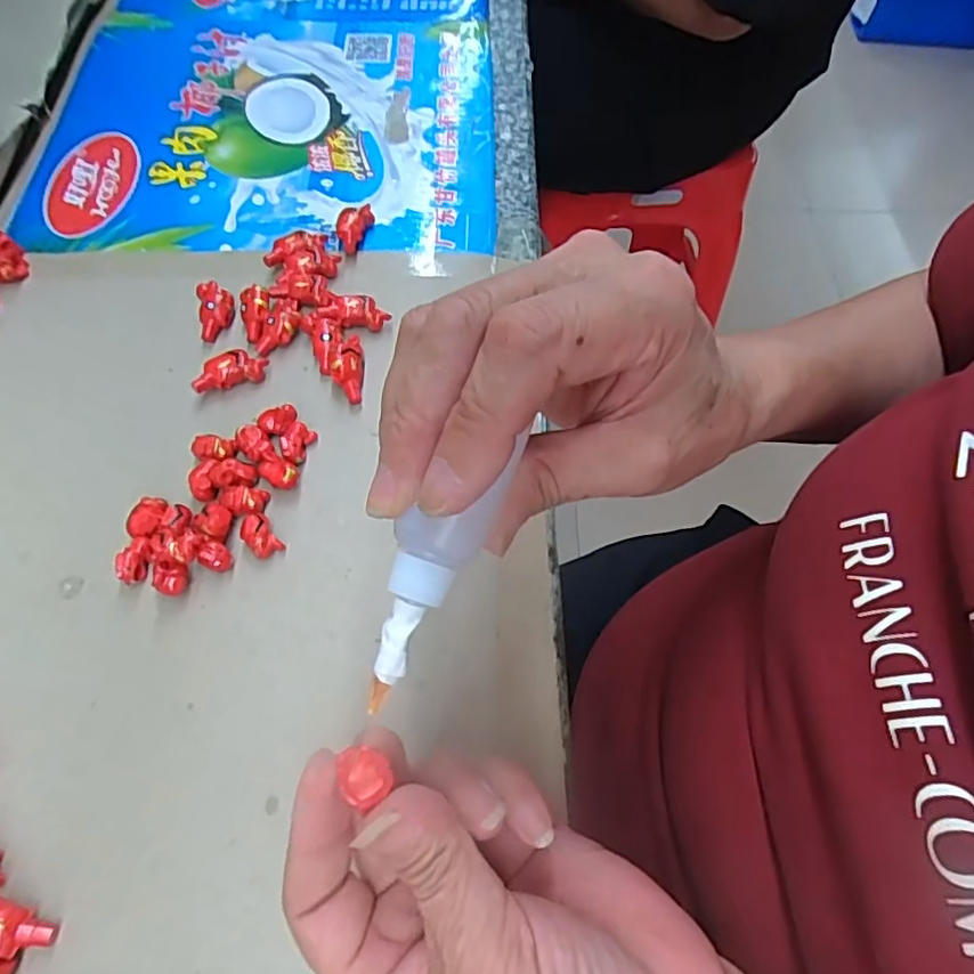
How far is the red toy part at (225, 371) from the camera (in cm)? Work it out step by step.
Edge pixels: (192, 382), (268, 364)
Actual size ~ 4.0 cm
Apparent size = sqrt((268 - 192)**2 + (382 - 364)**2) = 78 px
Focal length ~ 650 px
Depth = focal length * actual size / apparent size = 650 * 4.0 / 78 = 33.3 cm
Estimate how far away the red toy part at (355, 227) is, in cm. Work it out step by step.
Edge pixels: (368, 204), (341, 249)
Actual size ~ 3.1 cm
Apparent size = sqrt((368 - 341)**2 + (249 - 204)**2) = 52 px
Depth = focal length * actual size / apparent size = 650 * 3.1 / 52 = 38.8 cm
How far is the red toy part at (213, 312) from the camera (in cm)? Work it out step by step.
Edge pixels: (207, 281), (214, 343)
Actual size ~ 3.4 cm
Apparent size = sqrt((214 - 207)**2 + (343 - 281)**2) = 62 px
Depth = focal length * actual size / apparent size = 650 * 3.4 / 62 = 35.6 cm
